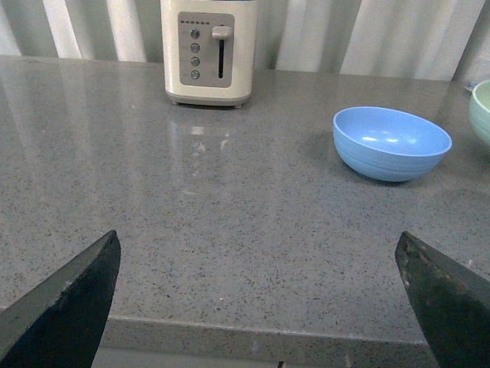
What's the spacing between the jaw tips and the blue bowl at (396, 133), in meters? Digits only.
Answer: 0.43
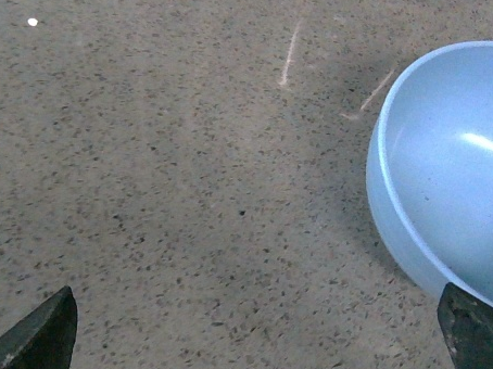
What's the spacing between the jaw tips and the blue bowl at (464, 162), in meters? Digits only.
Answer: 0.19
